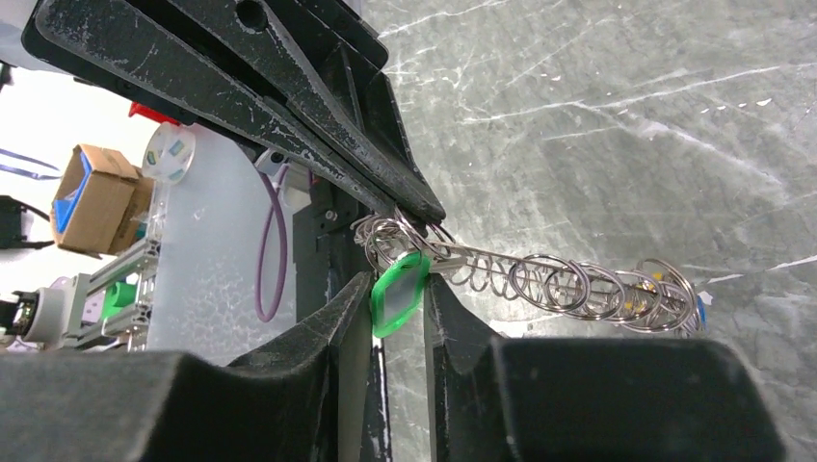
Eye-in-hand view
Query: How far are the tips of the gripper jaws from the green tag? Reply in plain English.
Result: The separation between the fingertips and the green tag measures 0.6 in.
